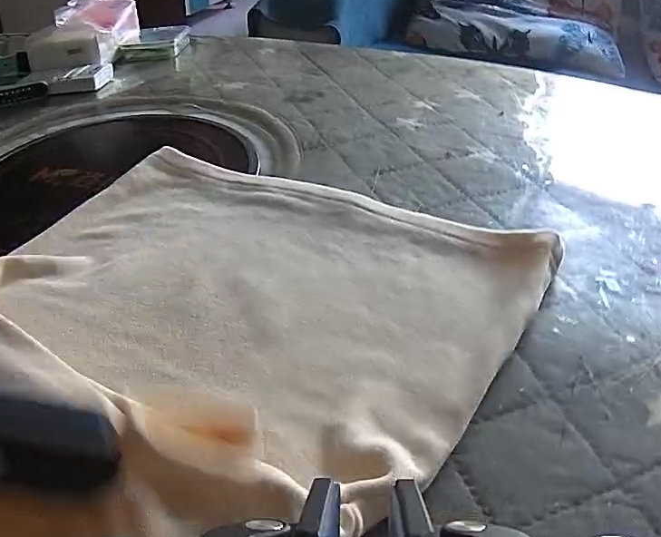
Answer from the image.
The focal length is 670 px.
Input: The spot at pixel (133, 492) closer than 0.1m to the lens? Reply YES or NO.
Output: NO
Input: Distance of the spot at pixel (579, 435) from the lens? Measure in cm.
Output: The spot at pixel (579, 435) sits about 26.2cm away.
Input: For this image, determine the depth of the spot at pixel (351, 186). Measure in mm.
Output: It's roughly 435mm from the lens.
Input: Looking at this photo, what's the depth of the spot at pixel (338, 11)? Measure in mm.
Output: Roughly 1493mm from the viewpoint.
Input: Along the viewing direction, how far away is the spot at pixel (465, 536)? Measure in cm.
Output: Close to 9.6cm.
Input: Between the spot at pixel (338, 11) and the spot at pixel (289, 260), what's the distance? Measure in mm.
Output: I get 1283mm.
